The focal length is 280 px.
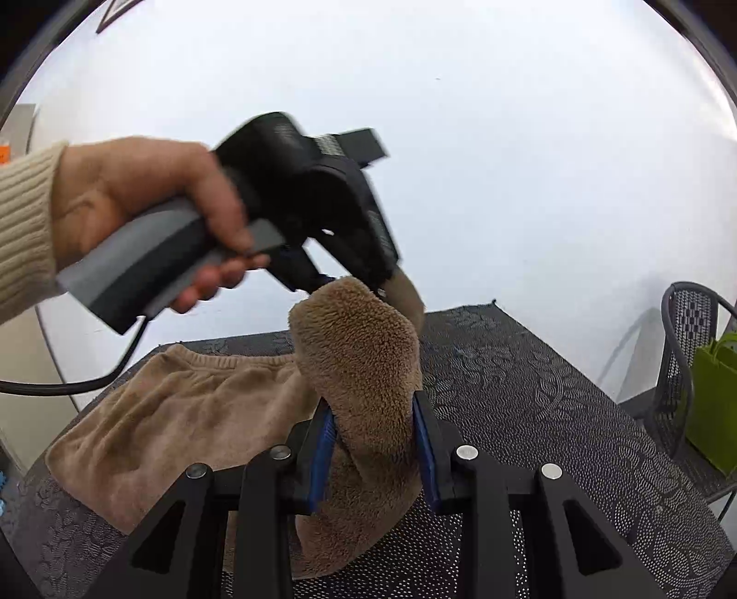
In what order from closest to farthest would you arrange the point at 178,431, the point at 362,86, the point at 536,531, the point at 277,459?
the point at 536,531, the point at 277,459, the point at 178,431, the point at 362,86

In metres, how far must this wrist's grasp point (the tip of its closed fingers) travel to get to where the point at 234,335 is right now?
0.43

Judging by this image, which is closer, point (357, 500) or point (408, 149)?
point (357, 500)

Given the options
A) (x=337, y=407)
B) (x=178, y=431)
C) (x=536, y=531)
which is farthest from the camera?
(x=178, y=431)

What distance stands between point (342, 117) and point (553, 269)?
0.49 metres

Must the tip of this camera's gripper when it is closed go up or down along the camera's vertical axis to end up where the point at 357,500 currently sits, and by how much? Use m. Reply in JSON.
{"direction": "down", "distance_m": 0.043}

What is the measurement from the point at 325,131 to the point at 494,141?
0.29m

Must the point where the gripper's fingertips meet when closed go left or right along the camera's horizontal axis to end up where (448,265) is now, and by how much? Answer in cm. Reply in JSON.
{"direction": "right", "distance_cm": 13.8}

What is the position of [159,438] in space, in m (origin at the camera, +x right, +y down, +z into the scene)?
(-0.203, 0.118, 0.197)

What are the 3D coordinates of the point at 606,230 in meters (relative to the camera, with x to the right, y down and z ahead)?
(0.534, -0.195, 0.455)

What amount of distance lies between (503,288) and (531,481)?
19.79 inches

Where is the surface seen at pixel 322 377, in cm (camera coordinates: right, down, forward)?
(-1.8, 2.2, 10.2)

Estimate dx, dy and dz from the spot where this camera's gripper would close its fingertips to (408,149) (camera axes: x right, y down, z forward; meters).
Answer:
(0.061, -0.310, 0.276)

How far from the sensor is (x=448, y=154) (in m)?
0.41

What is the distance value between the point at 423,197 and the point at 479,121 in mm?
181

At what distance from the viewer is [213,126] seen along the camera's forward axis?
0.34 m

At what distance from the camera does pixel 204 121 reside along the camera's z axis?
33.0 centimetres

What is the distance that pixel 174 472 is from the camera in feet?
0.55

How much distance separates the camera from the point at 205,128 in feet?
1.10

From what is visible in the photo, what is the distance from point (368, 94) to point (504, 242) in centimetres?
35.4

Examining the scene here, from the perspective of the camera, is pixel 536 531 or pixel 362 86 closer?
pixel 536 531

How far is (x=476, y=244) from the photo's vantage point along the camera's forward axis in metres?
0.48

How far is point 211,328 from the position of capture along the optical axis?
1.547ft

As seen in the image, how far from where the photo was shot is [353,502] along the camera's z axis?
0.10 m

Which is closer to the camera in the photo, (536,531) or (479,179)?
(536,531)

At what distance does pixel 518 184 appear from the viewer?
1.419ft

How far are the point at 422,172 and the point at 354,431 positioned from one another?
1.440 feet
